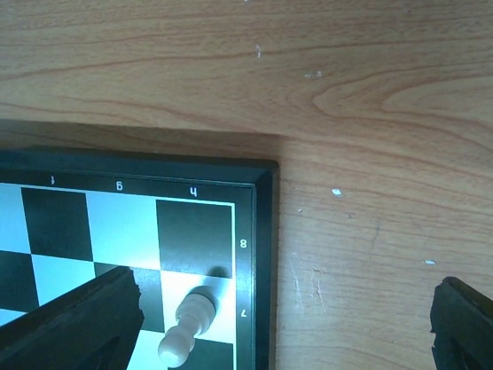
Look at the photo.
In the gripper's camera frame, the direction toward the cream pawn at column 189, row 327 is down.
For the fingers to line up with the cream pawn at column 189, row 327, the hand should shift 0.04 m left.
